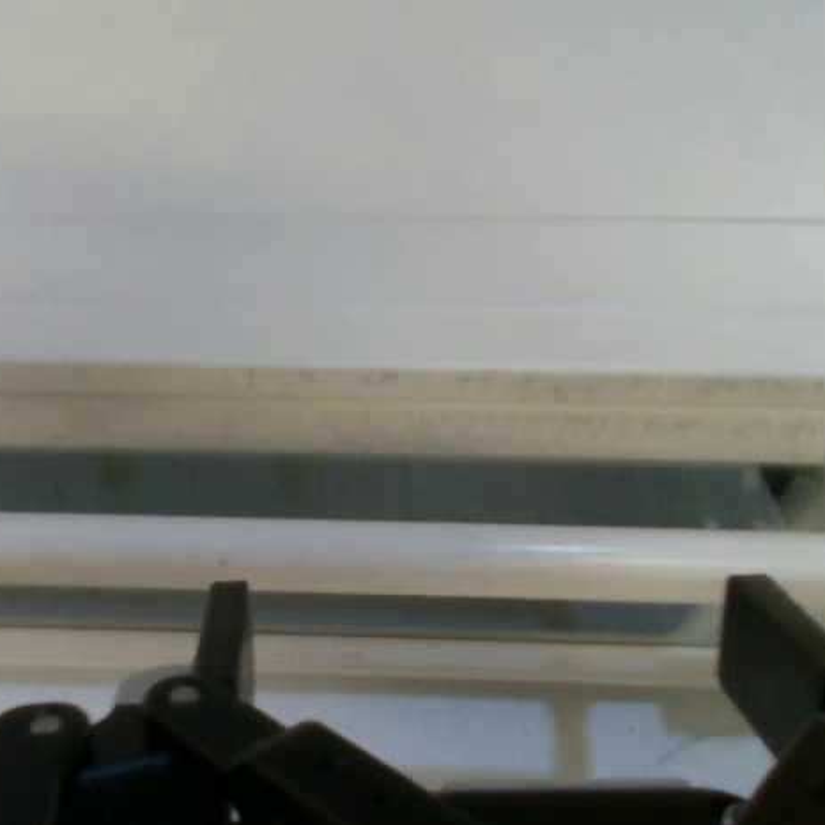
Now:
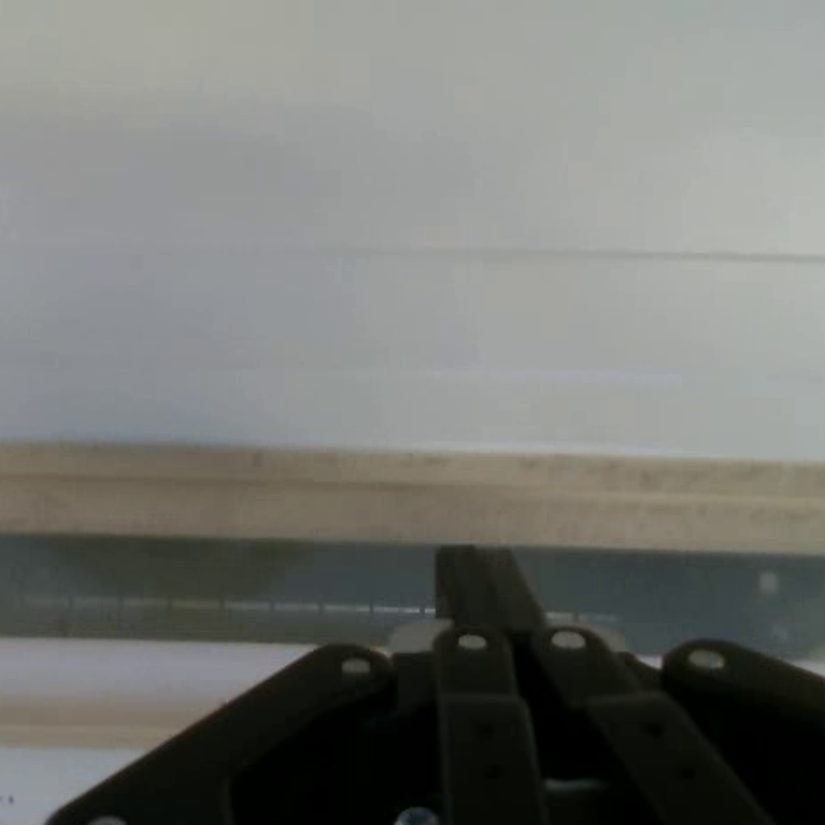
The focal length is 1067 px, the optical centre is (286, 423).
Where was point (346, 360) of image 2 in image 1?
[322, 303]
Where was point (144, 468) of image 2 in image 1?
[163, 386]
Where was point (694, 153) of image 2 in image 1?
[607, 142]
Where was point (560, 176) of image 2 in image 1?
[498, 161]
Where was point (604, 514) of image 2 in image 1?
[528, 423]
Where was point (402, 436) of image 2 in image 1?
[365, 358]
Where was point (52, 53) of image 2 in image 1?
[88, 69]
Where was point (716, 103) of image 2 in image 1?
[626, 102]
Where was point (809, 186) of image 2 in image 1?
[700, 167]
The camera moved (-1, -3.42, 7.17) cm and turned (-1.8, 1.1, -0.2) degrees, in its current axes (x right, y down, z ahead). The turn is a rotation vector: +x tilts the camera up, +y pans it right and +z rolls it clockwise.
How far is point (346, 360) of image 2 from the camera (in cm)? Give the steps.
Same point in image 1: (322, 303)
Lens distortion: small
Without the rotation = (322, 303) rotated by (1.8, -1.1, 0.2) degrees = (302, 269)
Parallax in y = 269 − 360 = -91 px
Pixels from centre = 269 − 423 = -154 px
Depth = (focal length × move down − pixels from centre × move ahead) / parallax = (1067 × (-3.42) − (-154) × 7.17) / (-91) = (-3649.14 − (-1104.18)) / (-91) = -2544.96 / (-91) = 28.0 cm
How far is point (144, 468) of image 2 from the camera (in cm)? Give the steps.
Same point in image 1: (163, 386)
Lens distortion: small
Without the rotation = (163, 386) rotated by (1.8, -1.1, 0.2) degrees = (142, 352)
Parallax in y = 352 − 468 = -116 px
Pixels from centre = 352 − 423 = -71 px
Depth = (focal length × move down − pixels from centre × move ahead) / parallax = (1067 × (-3.42) − (-71) × 7.17) / (-116) = (-3649.14 − (-509.07)) / (-116) = -3140.07 / (-116) = 27.1 cm
